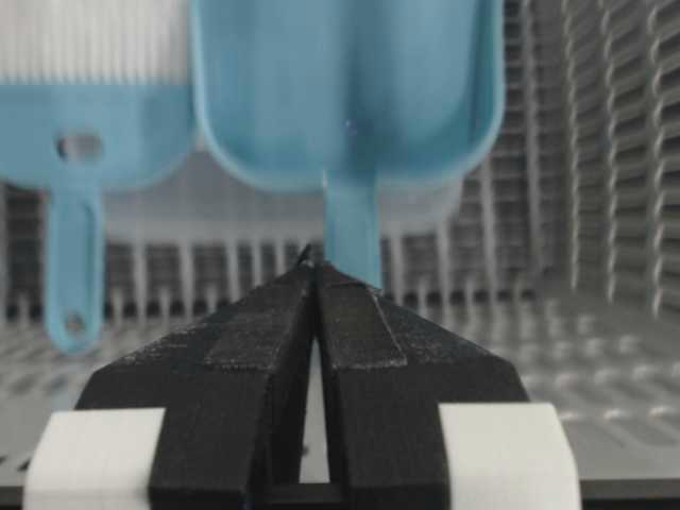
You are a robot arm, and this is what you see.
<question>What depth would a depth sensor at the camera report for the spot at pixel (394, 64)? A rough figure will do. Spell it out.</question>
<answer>thirty-four centimetres</answer>
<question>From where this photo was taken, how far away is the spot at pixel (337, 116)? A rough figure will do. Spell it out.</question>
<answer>thirty-five centimetres</answer>
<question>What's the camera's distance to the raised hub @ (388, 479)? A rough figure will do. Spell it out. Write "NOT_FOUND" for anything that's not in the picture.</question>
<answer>NOT_FOUND</answer>
